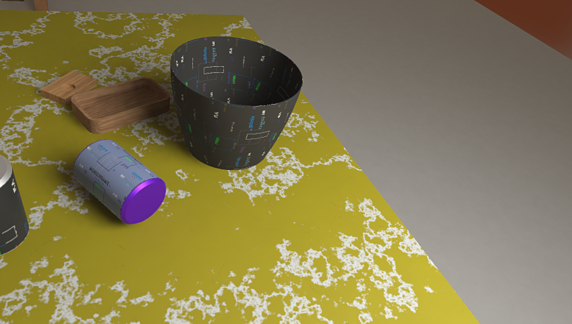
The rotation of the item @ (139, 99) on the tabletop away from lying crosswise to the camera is 46 deg.
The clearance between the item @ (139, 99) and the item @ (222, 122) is 4.8 cm.
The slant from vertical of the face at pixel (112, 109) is 90 deg.
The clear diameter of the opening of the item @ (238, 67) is 20.4 cm.
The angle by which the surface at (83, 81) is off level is 0 deg.
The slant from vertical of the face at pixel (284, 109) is 4 deg.
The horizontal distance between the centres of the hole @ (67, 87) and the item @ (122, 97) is 10.3 cm.
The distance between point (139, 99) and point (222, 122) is 26.1 cm.
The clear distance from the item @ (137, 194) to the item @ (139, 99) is 8.9 cm.
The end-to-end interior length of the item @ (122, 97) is 14.3 cm.
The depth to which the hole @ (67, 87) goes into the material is 0.6 cm.
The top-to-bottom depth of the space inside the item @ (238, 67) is 14.7 cm.
